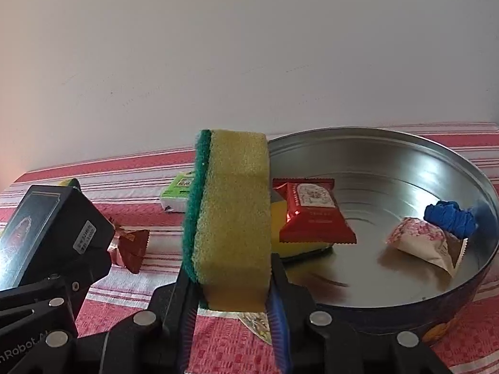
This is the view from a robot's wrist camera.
What is the true length of the sponge @ column 227, row 224, not its size in pixels? Give it in m. Leave out the unit. Answer: 0.07
Give me the width of the sponge @ column 227, row 224, please. Give it in m. Leave out the unit. Answer: 0.03
How far from the camera would you say the red wrapper @ column 314, row 218 is? Give it in m. Leave out the unit. Answer: 0.22
